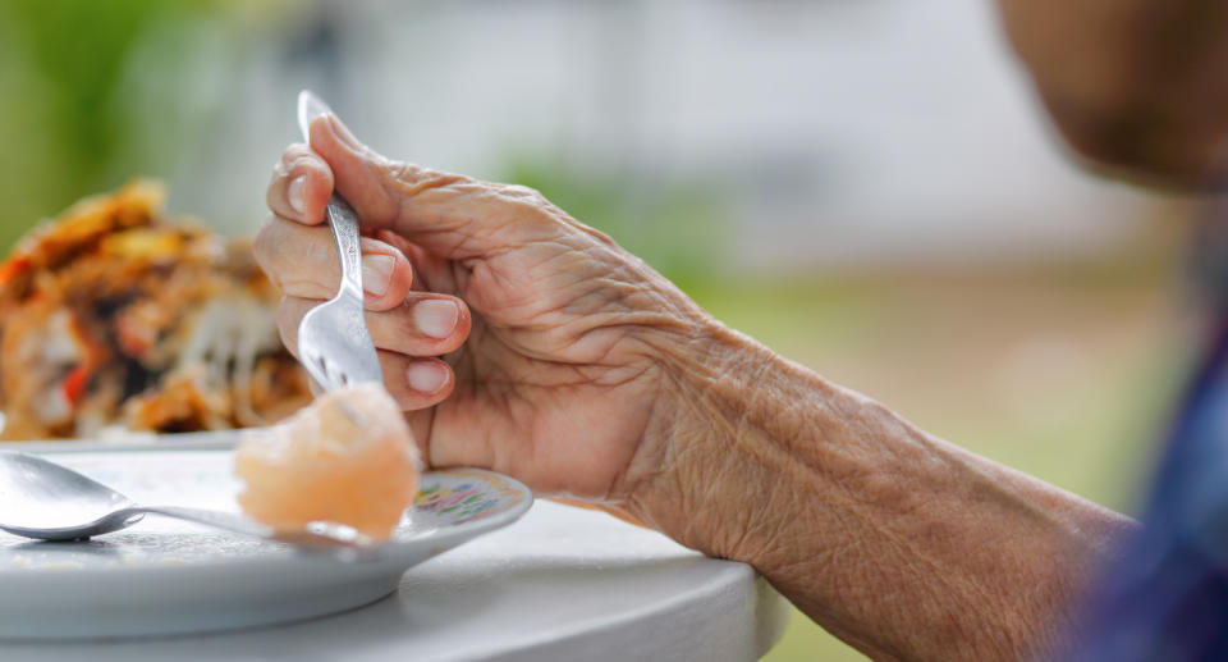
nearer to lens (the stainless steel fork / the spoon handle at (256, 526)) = spoon handle
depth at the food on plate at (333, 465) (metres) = 0.434
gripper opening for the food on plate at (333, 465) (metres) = 0.044
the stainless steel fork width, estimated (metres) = 0.018
